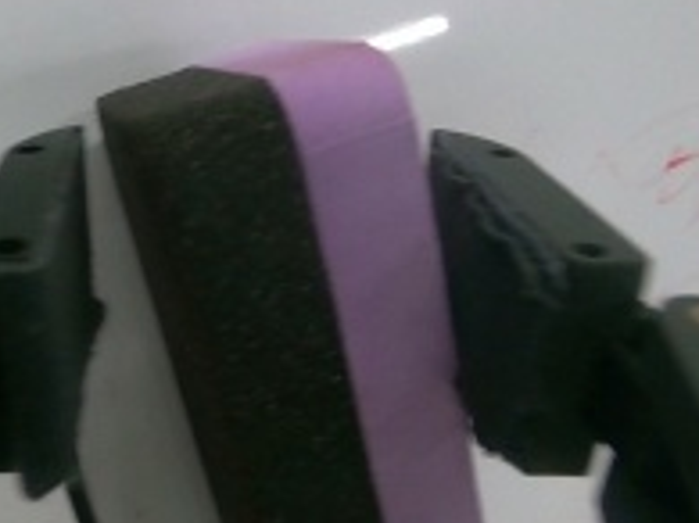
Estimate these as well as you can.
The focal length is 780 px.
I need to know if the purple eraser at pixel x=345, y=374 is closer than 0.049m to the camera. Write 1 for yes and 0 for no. 0
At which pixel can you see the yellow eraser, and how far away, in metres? I'd need a view that shows the yellow eraser, and this one doesn't.
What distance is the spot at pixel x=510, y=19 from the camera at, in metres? 0.139m
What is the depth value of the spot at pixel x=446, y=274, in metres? 0.101m
